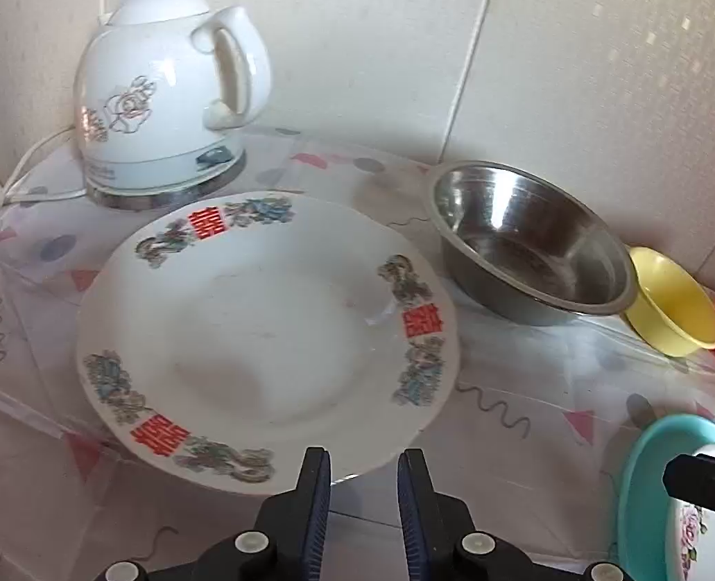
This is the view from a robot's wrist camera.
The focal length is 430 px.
farther from viewpoint the white electric kettle at [163, 95] vs the point at [619, 510]	the white electric kettle at [163, 95]
the point at [256, 41]/the point at [581, 317] farther from lens	the point at [581, 317]
the white electric kettle at [163, 95] → the point at [375, 256] length	0.19 metres
more remote of the point at [462, 147] and the point at [375, 256]	the point at [462, 147]
viewer distance to the point at [292, 270]	0.27 metres
distance from camera to the point at [668, 452]	0.22 metres
line length the point at [292, 270] to the point at [256, 41]	0.16 metres
